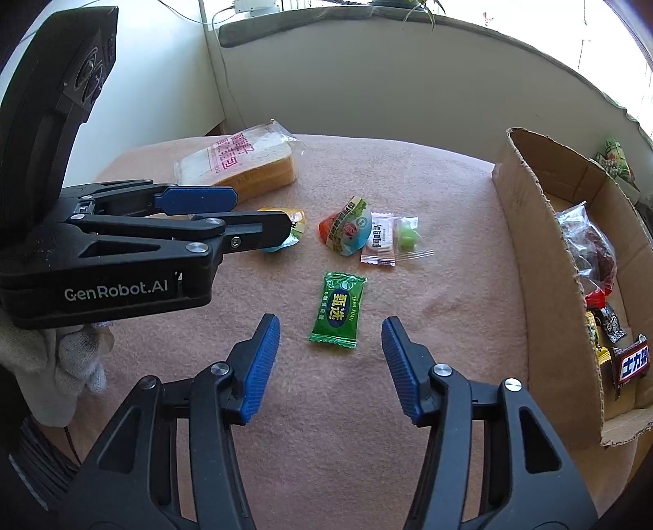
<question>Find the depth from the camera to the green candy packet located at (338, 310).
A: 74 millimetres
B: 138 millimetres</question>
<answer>B</answer>
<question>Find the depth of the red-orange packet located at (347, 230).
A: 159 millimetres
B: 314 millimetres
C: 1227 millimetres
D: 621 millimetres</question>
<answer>A</answer>
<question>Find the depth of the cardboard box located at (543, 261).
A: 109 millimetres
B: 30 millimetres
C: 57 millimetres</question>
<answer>A</answer>
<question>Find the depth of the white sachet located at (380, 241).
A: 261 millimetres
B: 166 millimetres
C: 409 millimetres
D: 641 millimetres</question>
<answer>B</answer>
